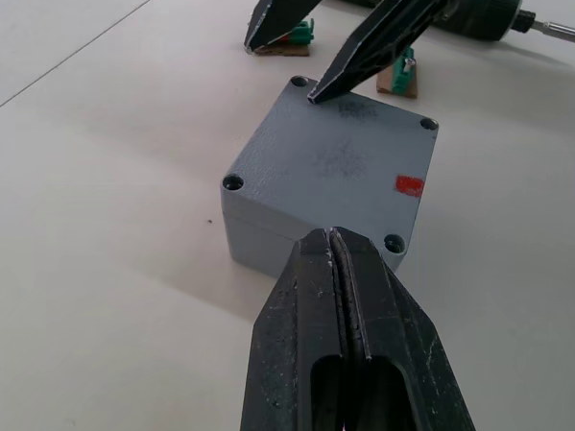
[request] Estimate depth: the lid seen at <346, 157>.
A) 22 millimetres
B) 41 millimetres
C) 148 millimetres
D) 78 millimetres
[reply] C
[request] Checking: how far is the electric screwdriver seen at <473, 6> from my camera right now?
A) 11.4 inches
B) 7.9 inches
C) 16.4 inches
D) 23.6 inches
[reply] A
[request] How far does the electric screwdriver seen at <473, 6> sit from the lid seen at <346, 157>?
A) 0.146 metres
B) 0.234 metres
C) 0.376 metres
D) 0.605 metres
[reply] B
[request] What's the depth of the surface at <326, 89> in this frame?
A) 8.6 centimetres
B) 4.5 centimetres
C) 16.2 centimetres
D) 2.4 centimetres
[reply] C
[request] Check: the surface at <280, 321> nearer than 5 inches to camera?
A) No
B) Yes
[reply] B
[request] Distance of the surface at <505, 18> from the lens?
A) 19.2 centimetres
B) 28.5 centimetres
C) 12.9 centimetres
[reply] B
